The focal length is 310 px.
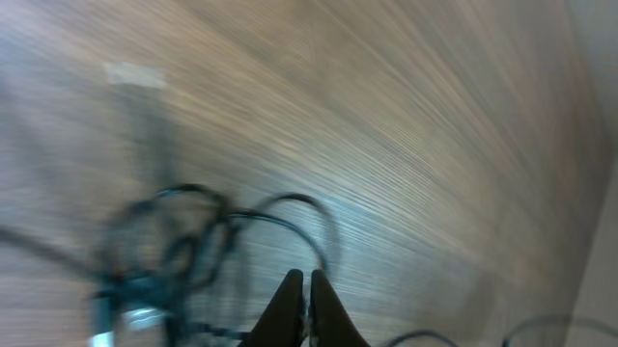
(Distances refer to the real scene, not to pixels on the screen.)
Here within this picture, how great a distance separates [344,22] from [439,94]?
0.126m

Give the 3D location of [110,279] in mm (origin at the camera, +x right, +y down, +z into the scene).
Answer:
(-93, 49, 145)

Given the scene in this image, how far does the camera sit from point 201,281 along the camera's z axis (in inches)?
6.77

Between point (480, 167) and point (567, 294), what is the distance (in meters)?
0.565

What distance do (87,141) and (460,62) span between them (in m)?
0.304

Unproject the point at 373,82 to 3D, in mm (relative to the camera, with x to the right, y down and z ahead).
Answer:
(47, -68, 230)

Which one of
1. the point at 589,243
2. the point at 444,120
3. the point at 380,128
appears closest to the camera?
the point at 380,128

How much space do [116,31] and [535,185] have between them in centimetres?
54.1

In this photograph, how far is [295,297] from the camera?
0.240 ft

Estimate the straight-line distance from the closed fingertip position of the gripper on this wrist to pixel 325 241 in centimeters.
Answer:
13.0

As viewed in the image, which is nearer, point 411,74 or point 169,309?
point 169,309

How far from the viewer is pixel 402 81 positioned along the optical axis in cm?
25.0

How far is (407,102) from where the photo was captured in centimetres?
25.8

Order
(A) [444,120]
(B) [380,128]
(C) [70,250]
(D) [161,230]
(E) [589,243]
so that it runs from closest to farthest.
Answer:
(C) [70,250]
(D) [161,230]
(B) [380,128]
(A) [444,120]
(E) [589,243]

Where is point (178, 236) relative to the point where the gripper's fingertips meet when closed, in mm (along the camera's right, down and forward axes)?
(-67, -2, 66)

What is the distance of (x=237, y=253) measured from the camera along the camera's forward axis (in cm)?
18.3

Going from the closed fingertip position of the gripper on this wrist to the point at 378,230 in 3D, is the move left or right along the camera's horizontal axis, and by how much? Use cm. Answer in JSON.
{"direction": "right", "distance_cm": 5.7}

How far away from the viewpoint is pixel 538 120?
0.437m

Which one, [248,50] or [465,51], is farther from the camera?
[465,51]

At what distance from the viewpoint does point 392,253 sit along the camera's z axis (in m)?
0.274

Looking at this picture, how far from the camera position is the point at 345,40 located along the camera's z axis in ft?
0.687

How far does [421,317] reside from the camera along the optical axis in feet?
1.046

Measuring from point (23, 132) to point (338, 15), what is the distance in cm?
17.7

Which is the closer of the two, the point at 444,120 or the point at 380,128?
the point at 380,128

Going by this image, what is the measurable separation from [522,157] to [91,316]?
0.488 m

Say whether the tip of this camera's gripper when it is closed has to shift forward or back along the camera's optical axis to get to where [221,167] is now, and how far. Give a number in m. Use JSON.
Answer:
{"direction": "forward", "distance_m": 0.075}

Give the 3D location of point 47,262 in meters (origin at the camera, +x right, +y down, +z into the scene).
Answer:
(-0.110, 0.037, 0.130)
